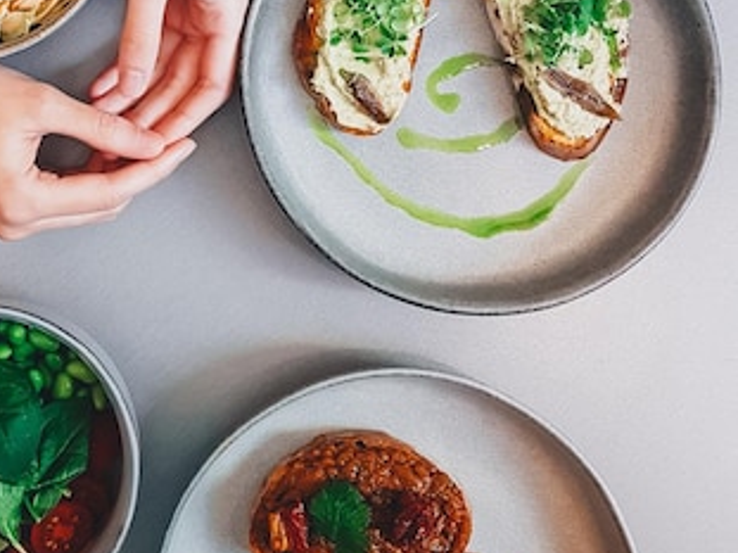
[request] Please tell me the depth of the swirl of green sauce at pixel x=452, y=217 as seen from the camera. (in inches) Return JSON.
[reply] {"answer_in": 37.5}
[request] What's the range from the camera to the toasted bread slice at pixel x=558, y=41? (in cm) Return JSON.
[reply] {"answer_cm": 93.1}
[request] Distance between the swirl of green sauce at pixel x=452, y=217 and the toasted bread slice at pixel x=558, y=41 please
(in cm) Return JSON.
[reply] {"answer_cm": 10.6}
